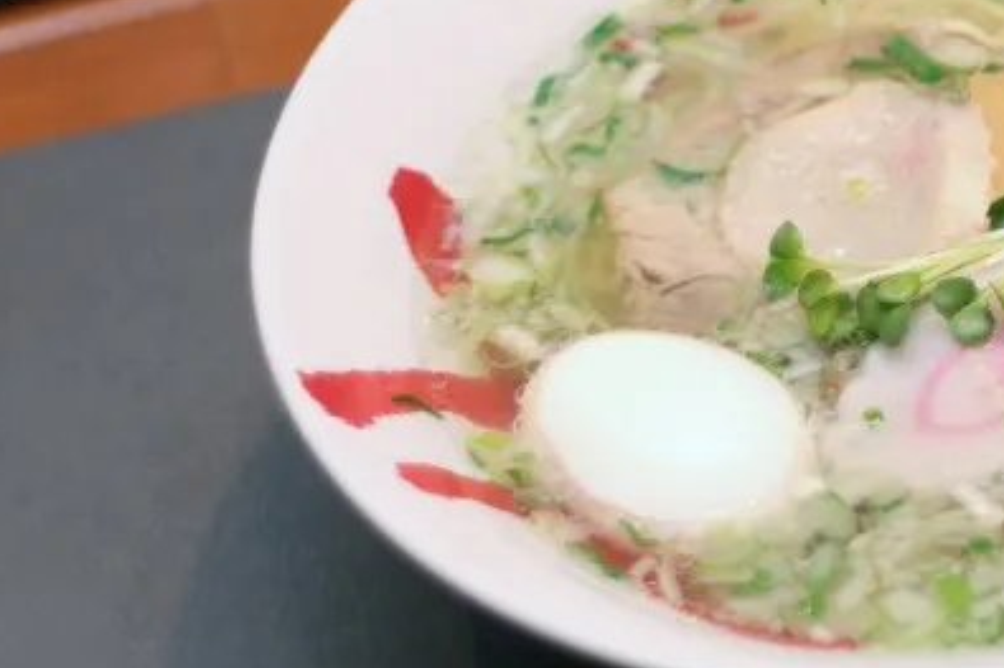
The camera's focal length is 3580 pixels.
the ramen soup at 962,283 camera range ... 57.2 centimeters
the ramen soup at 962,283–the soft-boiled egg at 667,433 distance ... 5.4 centimeters
